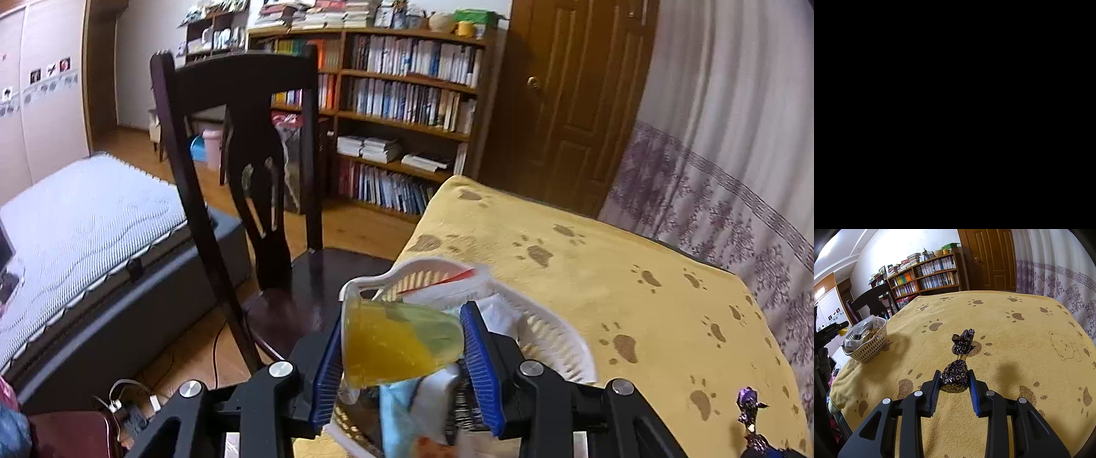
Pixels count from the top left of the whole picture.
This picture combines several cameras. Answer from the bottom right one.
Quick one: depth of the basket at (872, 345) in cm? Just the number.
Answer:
22.9
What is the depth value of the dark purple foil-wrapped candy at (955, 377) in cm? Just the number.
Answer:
10.3
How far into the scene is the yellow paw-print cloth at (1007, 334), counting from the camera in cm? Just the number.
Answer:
22.7
